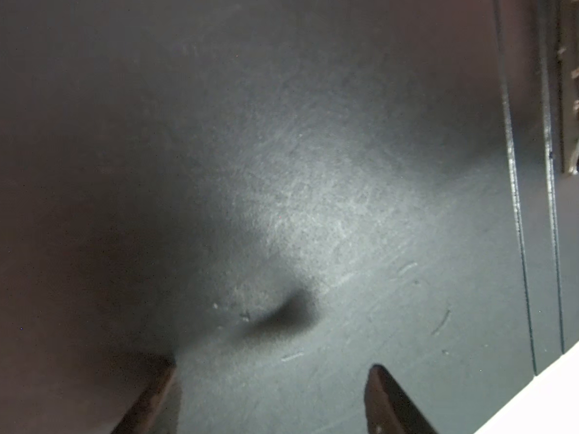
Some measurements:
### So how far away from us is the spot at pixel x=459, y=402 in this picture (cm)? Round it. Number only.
16

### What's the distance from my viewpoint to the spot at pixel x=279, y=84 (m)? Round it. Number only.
0.08

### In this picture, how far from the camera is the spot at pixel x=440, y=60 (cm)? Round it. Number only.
10

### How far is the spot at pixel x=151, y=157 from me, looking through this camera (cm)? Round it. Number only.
8

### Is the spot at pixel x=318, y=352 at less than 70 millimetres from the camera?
no

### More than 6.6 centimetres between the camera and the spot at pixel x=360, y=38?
yes

